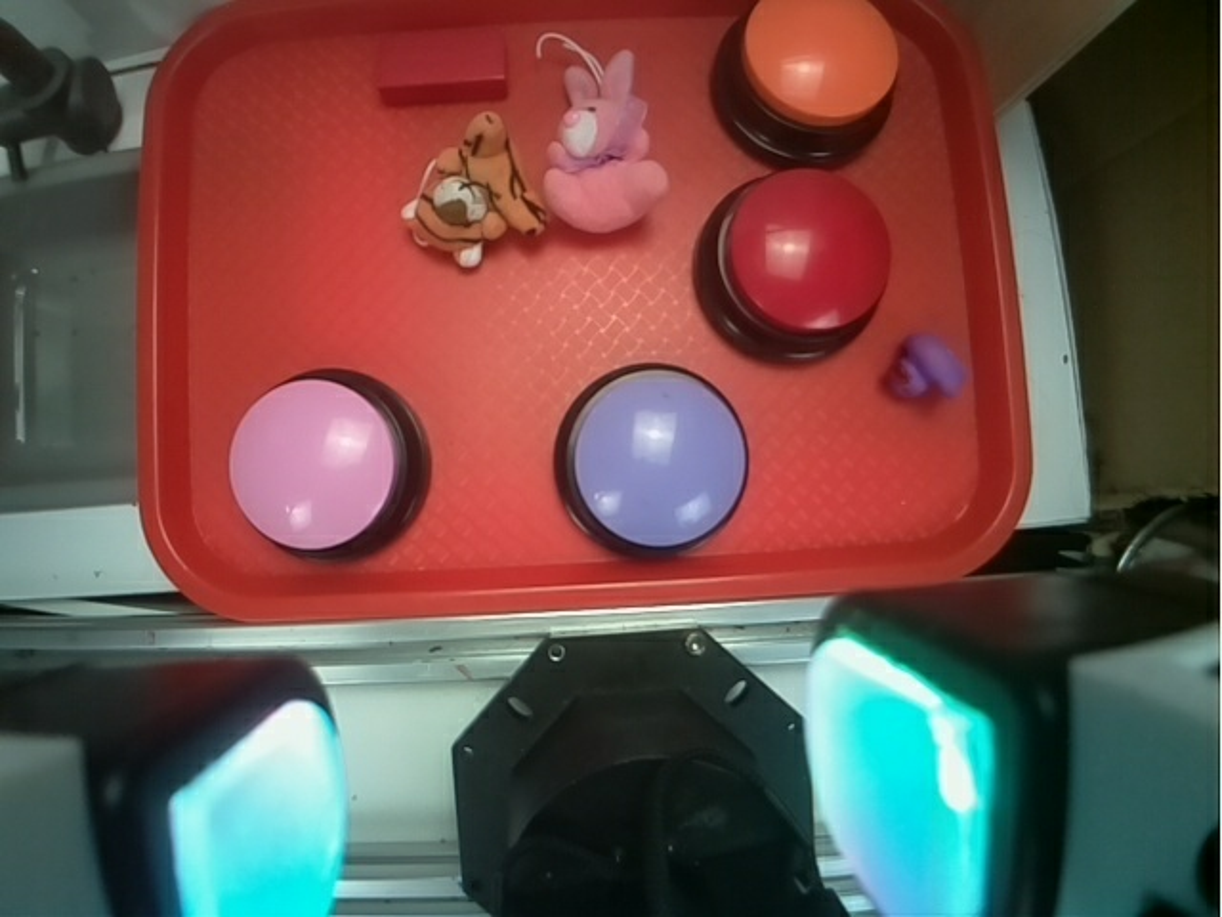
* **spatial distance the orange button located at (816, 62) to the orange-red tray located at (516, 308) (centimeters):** 17
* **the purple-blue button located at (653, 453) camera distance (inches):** 10
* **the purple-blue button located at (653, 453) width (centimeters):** 8
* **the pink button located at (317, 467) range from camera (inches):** 10
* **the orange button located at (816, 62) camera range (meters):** 0.27
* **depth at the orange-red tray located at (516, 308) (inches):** 12
